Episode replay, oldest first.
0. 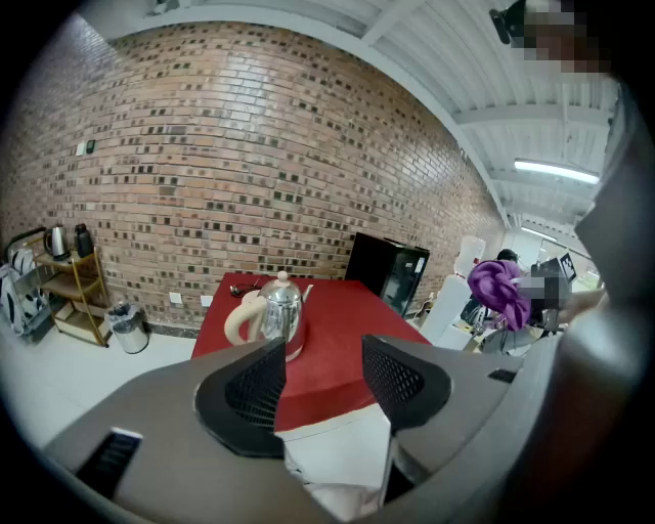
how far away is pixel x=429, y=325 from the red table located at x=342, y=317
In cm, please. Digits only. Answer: 155
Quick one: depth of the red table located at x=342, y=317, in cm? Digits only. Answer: 59
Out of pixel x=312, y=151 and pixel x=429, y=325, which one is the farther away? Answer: pixel x=429, y=325
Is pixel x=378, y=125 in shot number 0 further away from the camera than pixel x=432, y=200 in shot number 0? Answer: Nope
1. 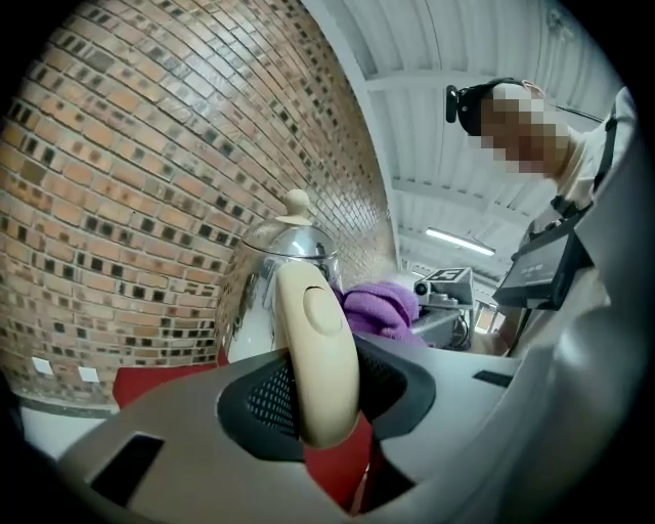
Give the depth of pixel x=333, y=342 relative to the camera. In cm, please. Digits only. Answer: 7
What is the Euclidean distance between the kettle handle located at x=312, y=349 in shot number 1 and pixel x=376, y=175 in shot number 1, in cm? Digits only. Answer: 180
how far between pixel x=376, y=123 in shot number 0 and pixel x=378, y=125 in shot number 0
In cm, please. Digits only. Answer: 2
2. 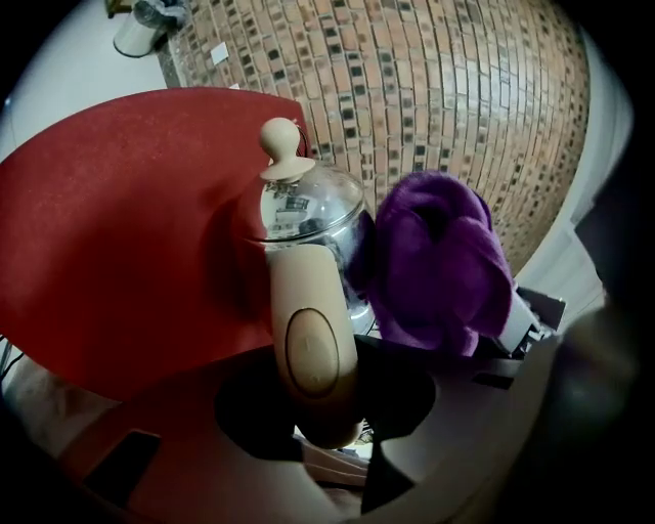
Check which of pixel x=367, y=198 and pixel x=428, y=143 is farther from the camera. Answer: pixel x=367, y=198
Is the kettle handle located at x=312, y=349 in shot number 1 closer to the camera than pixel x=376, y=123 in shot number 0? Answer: Yep
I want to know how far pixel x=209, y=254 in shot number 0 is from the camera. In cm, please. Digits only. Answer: 84
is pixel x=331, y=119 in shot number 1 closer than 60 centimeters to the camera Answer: Nope
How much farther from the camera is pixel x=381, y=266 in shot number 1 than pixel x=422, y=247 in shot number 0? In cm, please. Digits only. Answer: 165
